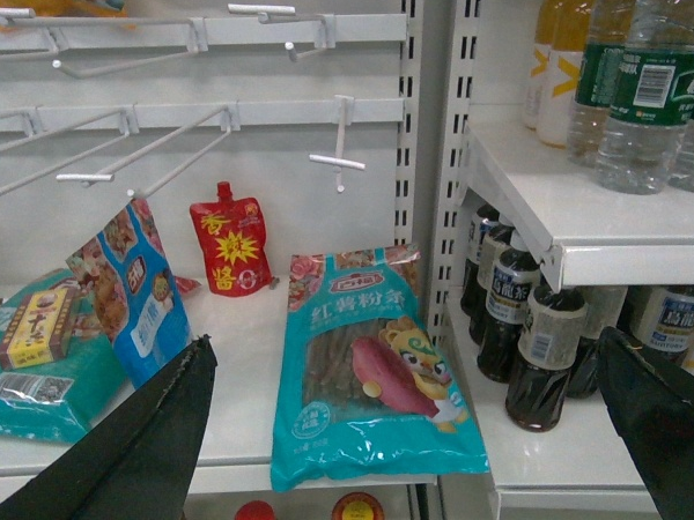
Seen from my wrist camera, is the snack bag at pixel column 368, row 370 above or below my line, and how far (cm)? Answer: 29.0 down
